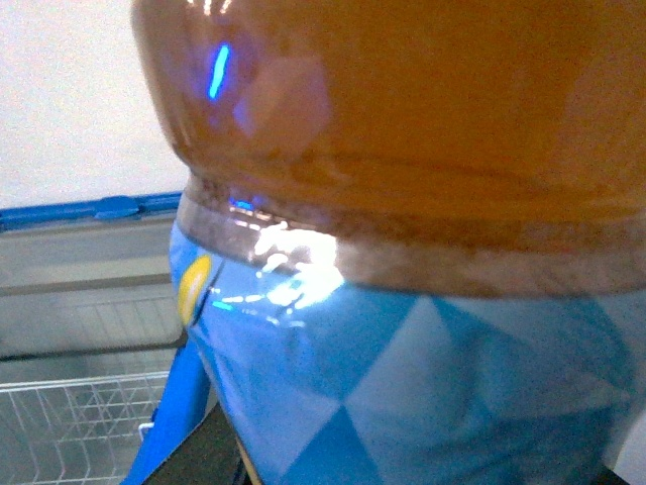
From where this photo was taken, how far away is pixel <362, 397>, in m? 0.100 m from the camera.
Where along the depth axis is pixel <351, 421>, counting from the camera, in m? Depth: 0.094 m.
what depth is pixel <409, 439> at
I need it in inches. 3.6 in, roughly.
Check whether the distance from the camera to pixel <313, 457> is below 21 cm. yes
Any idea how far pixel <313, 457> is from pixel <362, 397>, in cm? 1.9 cm or so.
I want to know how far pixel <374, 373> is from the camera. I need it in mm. Its depth is about 108 mm.
